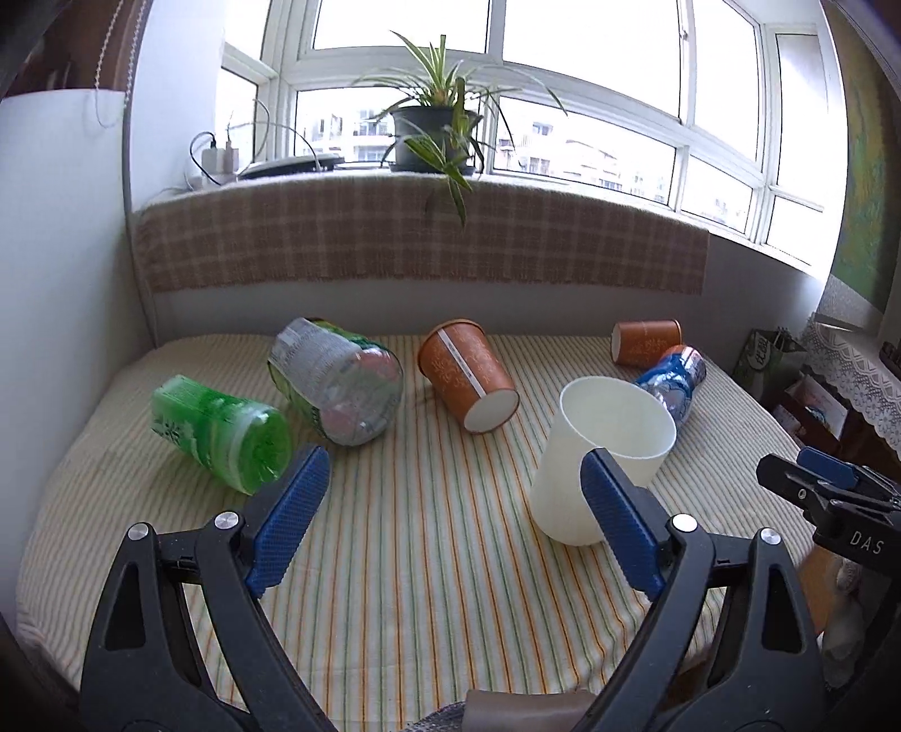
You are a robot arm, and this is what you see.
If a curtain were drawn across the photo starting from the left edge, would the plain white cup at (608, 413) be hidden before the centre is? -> no
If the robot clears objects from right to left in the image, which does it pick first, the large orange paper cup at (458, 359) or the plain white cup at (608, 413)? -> the plain white cup
